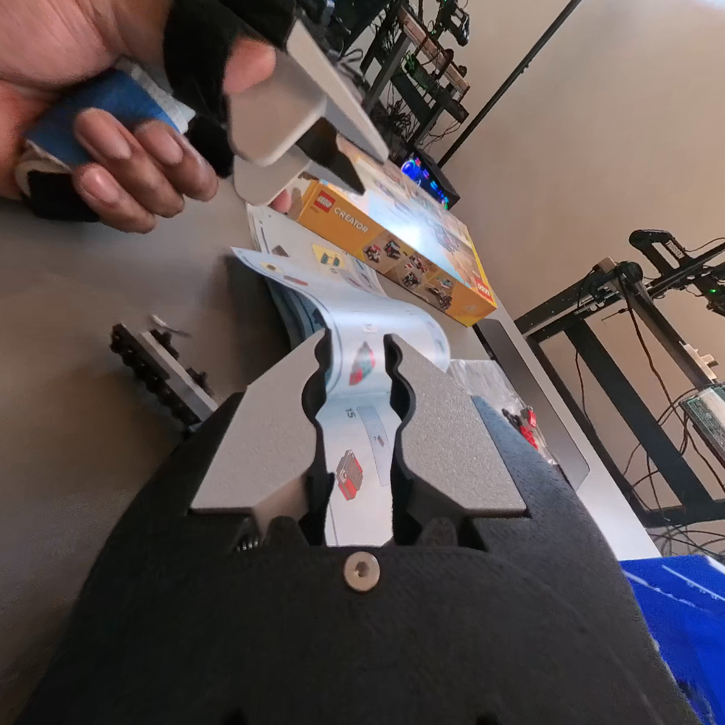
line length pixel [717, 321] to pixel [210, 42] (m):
2.545
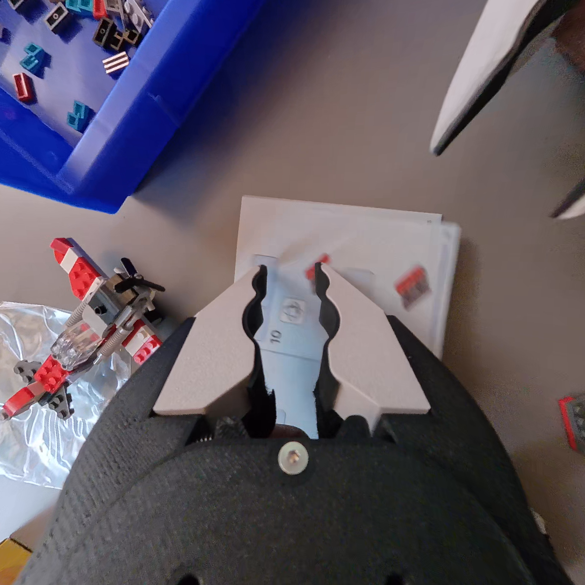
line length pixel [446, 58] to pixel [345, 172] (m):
0.085
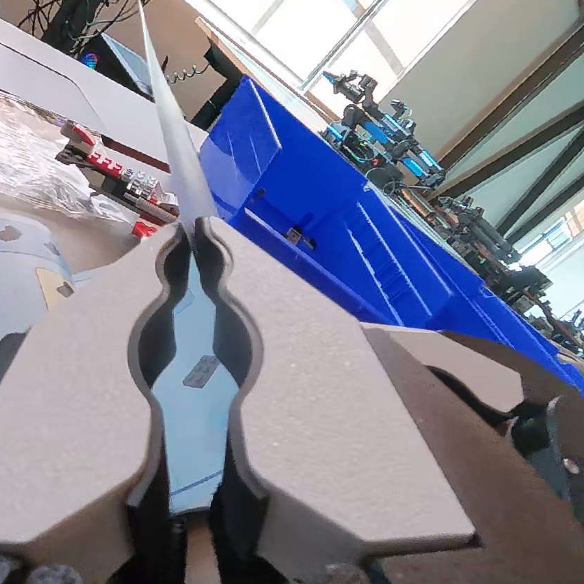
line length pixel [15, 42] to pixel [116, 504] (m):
0.539
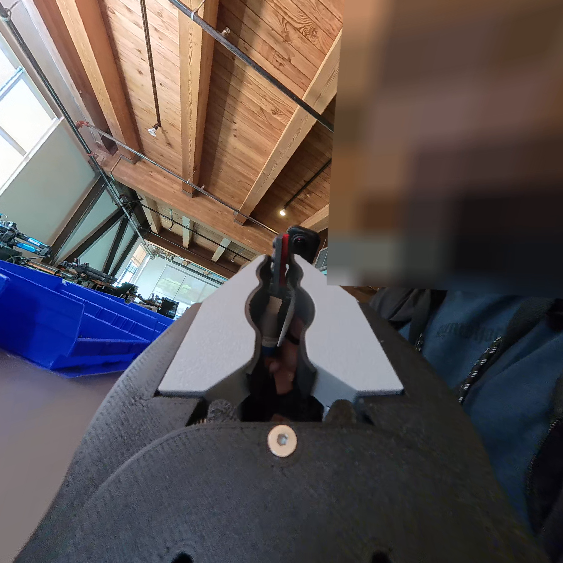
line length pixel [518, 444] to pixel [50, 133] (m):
5.257
